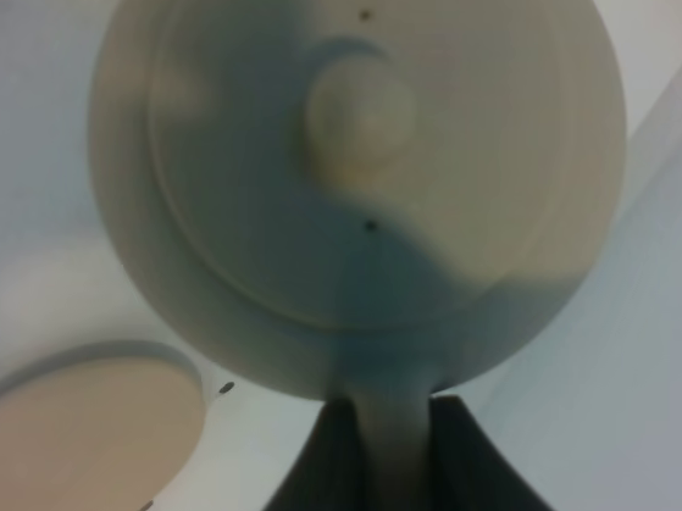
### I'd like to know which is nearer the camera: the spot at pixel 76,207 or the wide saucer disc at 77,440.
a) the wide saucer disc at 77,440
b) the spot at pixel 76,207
b

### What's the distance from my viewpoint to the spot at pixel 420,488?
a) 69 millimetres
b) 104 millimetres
b

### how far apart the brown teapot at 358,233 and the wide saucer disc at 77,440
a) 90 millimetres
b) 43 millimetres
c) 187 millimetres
c

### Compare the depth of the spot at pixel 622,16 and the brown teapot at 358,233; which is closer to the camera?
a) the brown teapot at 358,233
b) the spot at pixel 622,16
a

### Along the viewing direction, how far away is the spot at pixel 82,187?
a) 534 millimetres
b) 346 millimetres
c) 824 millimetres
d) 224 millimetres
d

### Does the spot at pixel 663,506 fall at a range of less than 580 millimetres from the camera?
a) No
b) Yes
b

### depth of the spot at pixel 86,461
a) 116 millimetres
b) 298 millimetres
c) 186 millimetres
b

